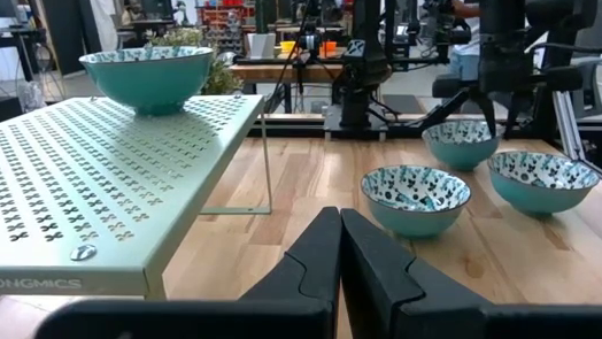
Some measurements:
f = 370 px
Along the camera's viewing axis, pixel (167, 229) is 16.5 cm out.
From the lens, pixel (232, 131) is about 30.5 cm away.
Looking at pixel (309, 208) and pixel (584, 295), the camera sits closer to pixel (584, 295).
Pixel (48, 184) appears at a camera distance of 21.7 cm.
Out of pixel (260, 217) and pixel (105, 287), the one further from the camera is pixel (260, 217).
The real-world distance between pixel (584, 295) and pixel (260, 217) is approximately 35.0 cm.
